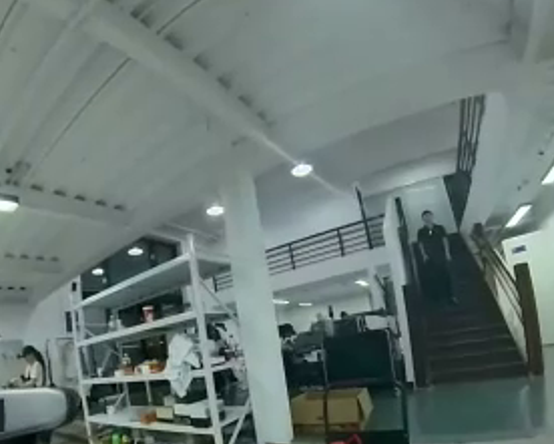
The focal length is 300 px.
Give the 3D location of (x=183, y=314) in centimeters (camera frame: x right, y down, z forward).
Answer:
(-67.2, 63.5, 203.9)

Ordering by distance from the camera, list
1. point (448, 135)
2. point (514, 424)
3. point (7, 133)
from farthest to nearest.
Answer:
point (448, 135)
point (7, 133)
point (514, 424)

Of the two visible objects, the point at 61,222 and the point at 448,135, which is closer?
the point at 61,222

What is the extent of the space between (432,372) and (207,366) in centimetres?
316.4

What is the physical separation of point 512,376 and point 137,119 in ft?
15.037

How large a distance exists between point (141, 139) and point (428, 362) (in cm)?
400.8

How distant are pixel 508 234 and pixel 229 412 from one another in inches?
230.37

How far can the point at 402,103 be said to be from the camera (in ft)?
7.562

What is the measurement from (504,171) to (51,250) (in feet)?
20.636

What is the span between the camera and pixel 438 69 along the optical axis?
2164 millimetres

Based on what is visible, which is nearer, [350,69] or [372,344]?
[350,69]

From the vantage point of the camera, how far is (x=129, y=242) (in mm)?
3610

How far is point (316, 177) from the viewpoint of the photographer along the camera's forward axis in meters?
8.439

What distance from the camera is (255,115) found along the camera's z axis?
2.537 metres

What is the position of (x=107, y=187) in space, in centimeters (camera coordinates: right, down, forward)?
(-170.2, -43.0, 295.5)

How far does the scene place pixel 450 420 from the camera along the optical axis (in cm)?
190.3

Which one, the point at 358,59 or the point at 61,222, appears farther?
the point at 61,222

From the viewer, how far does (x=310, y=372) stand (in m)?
4.073

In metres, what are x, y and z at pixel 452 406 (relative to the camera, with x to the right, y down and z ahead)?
(1.686, 1.567, 2.245)

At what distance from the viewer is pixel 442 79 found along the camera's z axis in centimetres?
216.9

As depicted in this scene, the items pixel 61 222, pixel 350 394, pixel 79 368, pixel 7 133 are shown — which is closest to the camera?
pixel 7 133

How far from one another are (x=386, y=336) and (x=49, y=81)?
148.63 inches

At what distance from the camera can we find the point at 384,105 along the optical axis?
92.68 inches
